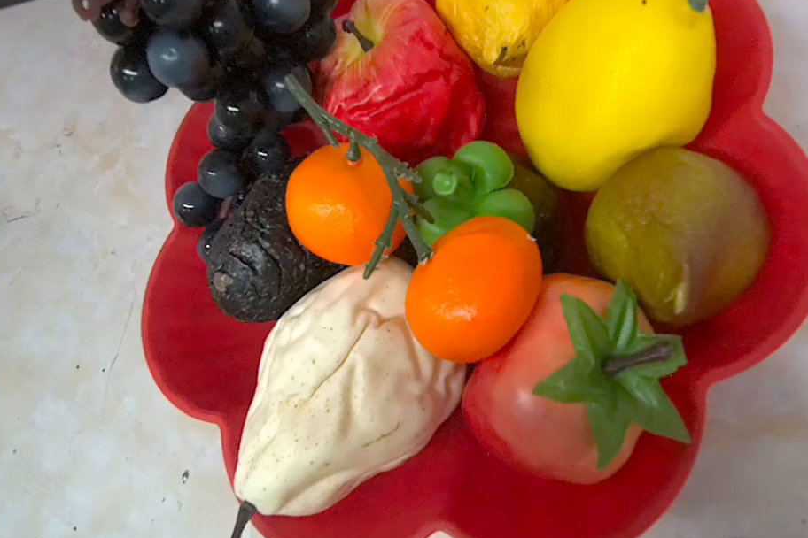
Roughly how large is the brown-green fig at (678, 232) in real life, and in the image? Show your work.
True size ~ 4.7 cm
Edge pixels: (630, 285), (734, 171)
Size in pixels = sqrt((734 - 630)**2 + (285 - 171)**2) = 154 px
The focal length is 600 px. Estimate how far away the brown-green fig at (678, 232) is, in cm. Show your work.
Distance = focal length * true size / size in pixels = 600 * 4.7 / 154 = 18.3 cm
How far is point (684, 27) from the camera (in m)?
0.181
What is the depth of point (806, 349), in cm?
21.2
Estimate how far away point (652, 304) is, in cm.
17.3
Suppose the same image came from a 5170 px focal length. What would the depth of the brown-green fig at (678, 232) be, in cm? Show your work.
Distance = focal length * true size / size in pixels = 5170 * 4.7 / 154 = 157.8 cm
